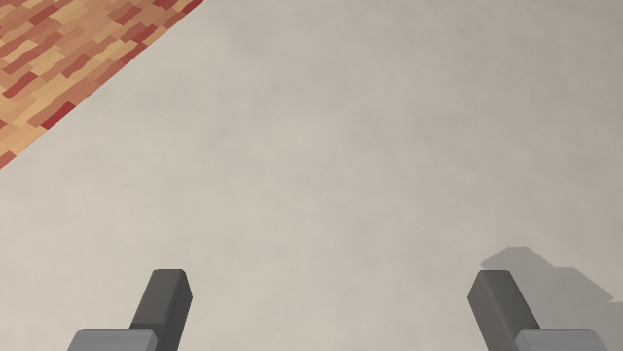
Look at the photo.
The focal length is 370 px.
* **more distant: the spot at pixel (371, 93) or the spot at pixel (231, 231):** The spot at pixel (371, 93)
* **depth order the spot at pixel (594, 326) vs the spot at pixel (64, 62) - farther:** The spot at pixel (64, 62)
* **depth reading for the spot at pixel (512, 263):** 11.9in
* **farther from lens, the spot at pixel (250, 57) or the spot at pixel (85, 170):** The spot at pixel (250, 57)
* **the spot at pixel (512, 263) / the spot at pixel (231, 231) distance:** 9.1in
